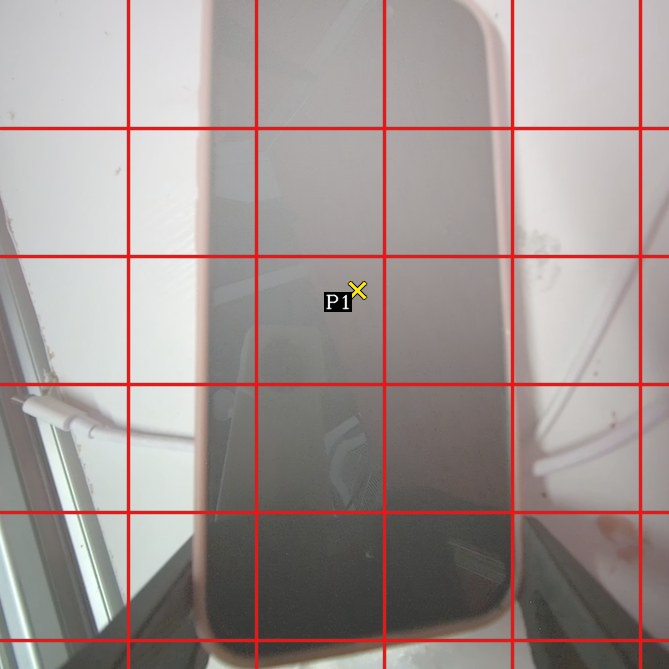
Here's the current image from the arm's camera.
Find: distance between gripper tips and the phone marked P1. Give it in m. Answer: Something like 0.059 meters.
